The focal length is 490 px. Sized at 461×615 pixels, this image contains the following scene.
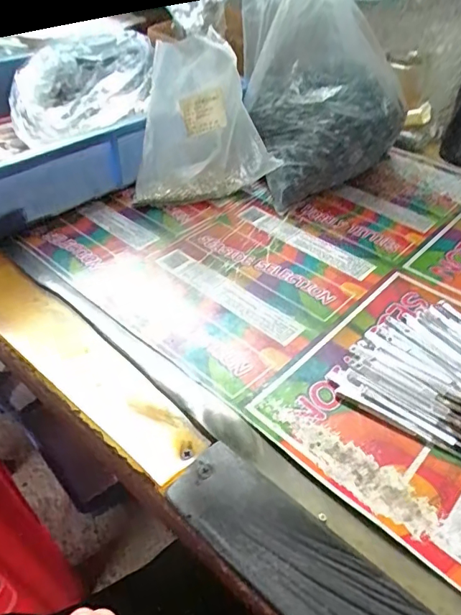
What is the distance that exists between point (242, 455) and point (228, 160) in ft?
1.09

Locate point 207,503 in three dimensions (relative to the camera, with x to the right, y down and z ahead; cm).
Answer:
(-1.3, 11.3, 28.0)

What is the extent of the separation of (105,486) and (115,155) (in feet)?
2.00

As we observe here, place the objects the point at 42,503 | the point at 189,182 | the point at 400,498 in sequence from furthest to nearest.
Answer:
the point at 42,503 → the point at 189,182 → the point at 400,498

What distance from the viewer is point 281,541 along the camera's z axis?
266mm

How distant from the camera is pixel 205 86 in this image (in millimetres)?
464

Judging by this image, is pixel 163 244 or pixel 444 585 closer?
pixel 444 585

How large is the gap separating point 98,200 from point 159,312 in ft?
0.59

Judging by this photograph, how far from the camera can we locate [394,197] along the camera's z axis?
556mm

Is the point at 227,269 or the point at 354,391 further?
the point at 227,269

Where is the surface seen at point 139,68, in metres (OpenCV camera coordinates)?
(-0.111, -0.293, 0.599)

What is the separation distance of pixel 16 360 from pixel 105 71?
432mm

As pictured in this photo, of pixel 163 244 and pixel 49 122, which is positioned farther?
pixel 49 122

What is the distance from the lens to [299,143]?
0.52m

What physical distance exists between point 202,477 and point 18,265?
0.26 m

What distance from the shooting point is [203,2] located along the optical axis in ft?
1.96

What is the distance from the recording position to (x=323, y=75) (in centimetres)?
52.2

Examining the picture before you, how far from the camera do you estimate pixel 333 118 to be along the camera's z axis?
0.50 m

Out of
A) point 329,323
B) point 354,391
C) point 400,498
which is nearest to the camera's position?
point 400,498

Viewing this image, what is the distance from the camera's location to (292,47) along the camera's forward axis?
538mm

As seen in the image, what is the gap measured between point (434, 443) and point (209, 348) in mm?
170

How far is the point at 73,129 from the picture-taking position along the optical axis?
23.35 inches

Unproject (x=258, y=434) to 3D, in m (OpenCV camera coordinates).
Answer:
(0.019, 0.084, 0.323)
